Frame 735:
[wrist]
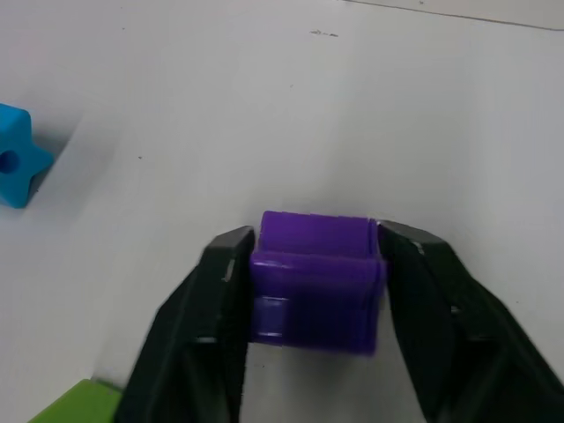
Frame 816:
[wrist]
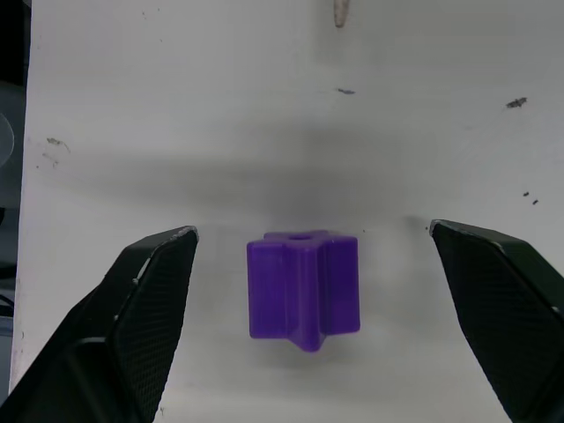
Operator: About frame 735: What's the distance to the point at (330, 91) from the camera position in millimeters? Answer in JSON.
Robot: {"estimate_mm": 137}
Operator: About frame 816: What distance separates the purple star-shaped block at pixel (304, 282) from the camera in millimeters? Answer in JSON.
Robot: {"estimate_mm": 91}
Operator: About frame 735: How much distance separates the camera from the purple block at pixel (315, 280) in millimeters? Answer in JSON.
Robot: {"estimate_mm": 76}
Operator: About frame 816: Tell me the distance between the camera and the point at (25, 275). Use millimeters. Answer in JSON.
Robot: {"estimate_mm": 111}
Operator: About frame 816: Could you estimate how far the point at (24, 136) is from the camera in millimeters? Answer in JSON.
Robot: {"estimate_mm": 111}
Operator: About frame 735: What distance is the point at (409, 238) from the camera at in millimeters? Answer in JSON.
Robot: {"estimate_mm": 80}
